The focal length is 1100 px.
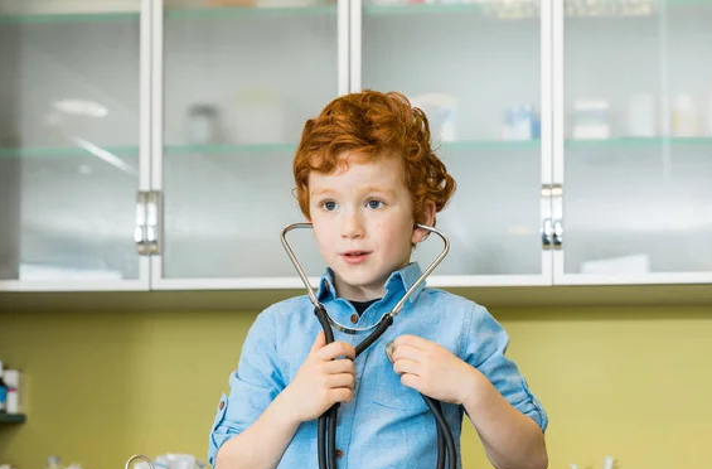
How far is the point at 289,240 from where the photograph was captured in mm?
2486

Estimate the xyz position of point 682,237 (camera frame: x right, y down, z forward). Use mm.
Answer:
(698, 7, 2352)

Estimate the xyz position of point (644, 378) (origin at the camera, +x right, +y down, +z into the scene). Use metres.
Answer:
(0.69, 0.34, 2.62)

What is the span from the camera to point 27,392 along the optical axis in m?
2.78

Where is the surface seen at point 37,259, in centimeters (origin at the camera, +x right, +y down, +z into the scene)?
(-72, 6, 248)

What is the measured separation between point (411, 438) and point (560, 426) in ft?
4.91

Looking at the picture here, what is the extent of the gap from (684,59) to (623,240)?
16.6 inches

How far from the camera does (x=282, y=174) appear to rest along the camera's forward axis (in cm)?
245

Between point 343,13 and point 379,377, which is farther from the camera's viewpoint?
point 343,13

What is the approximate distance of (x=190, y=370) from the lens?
2.73 m

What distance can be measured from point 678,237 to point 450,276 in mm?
498

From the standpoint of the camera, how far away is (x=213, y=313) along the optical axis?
274 centimetres

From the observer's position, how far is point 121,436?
273 cm

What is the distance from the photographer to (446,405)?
4.13 ft

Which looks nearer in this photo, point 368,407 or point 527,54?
point 368,407

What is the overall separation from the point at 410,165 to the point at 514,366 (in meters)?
0.26

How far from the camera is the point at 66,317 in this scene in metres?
2.79

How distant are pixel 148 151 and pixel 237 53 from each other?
303 mm

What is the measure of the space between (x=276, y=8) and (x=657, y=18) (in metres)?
0.85

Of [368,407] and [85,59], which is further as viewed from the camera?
[85,59]

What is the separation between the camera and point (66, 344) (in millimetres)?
2784
